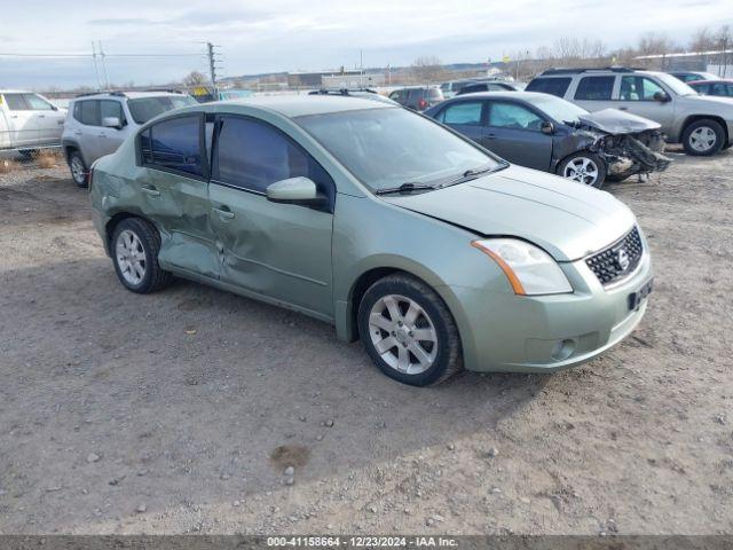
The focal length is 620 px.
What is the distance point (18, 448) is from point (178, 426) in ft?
2.75

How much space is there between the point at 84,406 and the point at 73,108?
934 cm

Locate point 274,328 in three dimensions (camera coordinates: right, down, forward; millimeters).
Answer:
(-712, 411, 4820)

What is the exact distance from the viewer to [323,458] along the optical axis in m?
3.24

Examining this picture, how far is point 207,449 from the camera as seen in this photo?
10.9ft

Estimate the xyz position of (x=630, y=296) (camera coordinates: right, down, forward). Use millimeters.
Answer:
(1526, 123, 3609)

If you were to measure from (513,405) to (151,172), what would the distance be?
345cm

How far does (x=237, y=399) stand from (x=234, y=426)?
308 mm

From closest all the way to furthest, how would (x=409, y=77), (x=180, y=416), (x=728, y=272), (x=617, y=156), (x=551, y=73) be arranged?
(x=180, y=416)
(x=728, y=272)
(x=617, y=156)
(x=551, y=73)
(x=409, y=77)

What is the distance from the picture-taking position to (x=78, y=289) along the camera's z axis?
593 centimetres

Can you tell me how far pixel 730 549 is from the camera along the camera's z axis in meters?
2.56

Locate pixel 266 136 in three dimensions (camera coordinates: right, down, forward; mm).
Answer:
(-700, -965, 4363)

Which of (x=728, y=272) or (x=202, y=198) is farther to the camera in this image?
(x=728, y=272)

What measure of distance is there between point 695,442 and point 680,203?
6.42 m

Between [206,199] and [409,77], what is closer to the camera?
[206,199]

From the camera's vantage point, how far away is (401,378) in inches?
153

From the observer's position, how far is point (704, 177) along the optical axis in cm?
1062

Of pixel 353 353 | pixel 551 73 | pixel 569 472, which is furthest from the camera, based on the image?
pixel 551 73

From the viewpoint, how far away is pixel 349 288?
3.93 metres

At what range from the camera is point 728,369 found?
396cm

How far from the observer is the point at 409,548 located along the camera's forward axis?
2.64 meters

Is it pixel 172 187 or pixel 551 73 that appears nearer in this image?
pixel 172 187

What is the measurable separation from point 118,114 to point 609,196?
8.87 m
